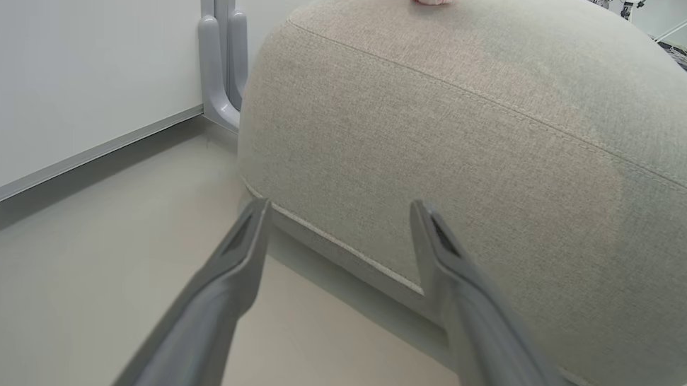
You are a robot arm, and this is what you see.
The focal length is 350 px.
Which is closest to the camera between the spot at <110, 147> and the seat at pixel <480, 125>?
the seat at pixel <480, 125>
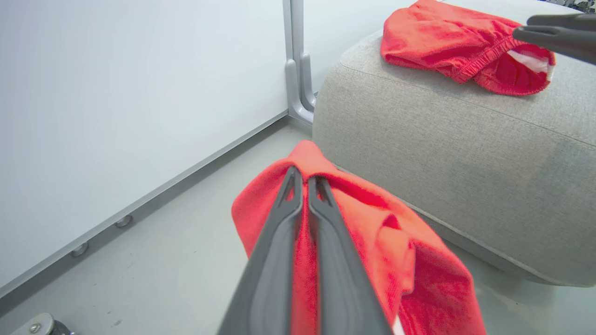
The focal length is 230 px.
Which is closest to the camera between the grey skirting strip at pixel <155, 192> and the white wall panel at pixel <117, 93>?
the white wall panel
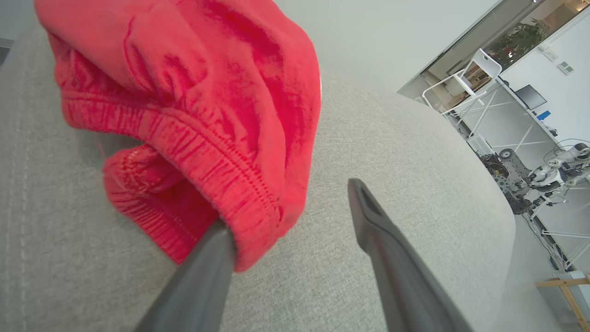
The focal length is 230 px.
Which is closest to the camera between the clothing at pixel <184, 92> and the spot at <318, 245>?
the clothing at pixel <184, 92>
